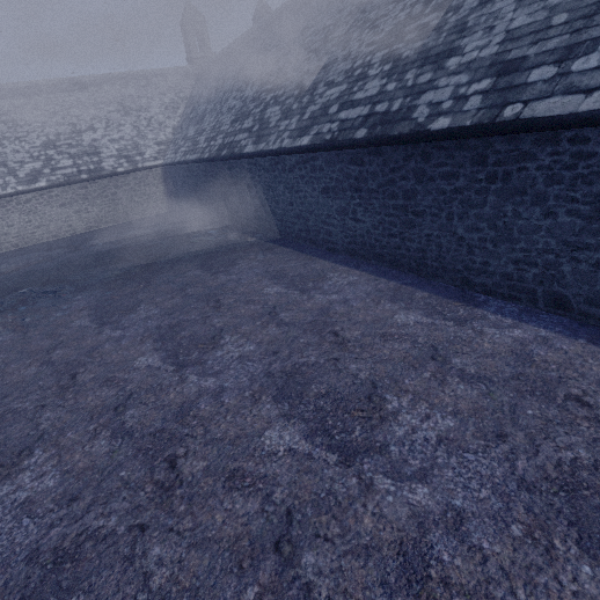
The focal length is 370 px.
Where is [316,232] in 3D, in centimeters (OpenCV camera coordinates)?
(45, -199, 1092)

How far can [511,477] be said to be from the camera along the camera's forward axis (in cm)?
365

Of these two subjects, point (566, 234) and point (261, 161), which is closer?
point (566, 234)

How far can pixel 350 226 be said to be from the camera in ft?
31.3

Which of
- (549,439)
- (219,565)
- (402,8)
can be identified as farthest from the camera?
(402,8)

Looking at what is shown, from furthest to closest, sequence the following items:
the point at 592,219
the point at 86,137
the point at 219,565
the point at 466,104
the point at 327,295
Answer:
the point at 86,137 → the point at 327,295 → the point at 466,104 → the point at 592,219 → the point at 219,565

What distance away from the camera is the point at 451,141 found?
656 cm

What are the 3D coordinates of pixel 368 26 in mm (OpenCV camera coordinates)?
(1892, -7685, 10503)

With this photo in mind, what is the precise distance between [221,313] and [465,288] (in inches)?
193

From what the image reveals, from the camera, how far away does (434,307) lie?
22.5 ft

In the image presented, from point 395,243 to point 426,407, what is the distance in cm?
464

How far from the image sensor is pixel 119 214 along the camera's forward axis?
71.8 feet

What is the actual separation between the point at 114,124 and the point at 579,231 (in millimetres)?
25532

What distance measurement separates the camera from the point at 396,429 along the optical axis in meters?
4.36

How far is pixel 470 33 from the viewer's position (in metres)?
7.01

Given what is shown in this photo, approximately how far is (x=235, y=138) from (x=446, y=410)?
12941 mm

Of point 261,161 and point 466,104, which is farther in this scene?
point 261,161

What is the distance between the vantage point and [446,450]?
4.02m

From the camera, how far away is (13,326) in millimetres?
8997

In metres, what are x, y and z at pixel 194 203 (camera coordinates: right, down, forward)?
(-5.92, -5.36, 20.09)

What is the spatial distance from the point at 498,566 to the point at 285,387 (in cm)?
302

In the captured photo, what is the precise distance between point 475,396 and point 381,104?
6327mm

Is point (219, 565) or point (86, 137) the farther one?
point (86, 137)
